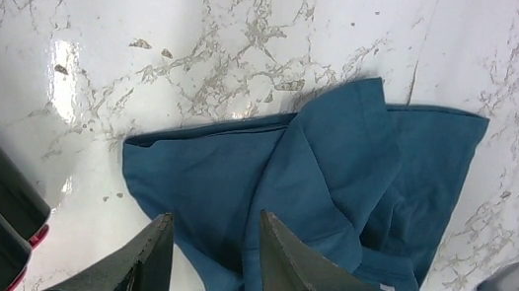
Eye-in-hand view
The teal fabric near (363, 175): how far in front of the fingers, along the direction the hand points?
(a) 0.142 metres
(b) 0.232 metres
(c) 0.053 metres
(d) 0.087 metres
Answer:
a
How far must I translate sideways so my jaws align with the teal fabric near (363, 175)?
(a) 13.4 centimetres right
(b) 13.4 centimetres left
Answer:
a
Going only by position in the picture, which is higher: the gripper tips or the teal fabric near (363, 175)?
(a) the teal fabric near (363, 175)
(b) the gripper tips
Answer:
a
